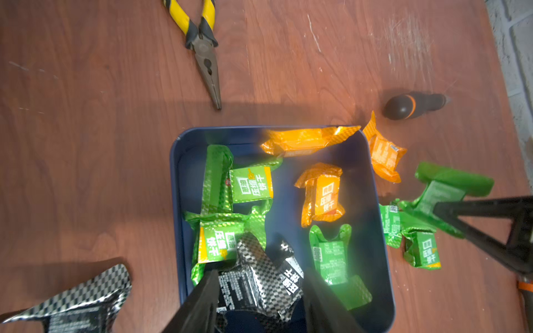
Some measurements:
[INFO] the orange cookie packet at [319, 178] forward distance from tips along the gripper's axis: 4.4in
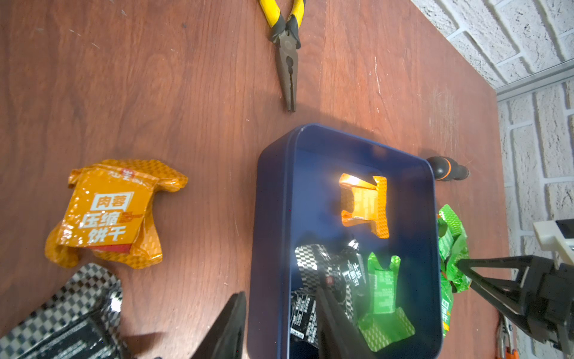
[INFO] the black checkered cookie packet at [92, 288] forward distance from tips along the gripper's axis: 0.6in
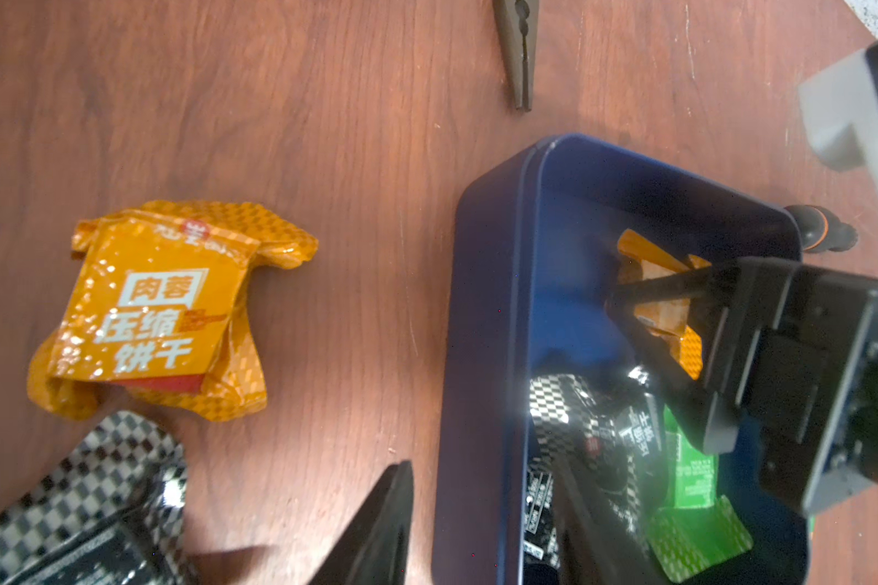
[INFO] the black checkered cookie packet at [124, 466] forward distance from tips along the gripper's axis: 0.2in
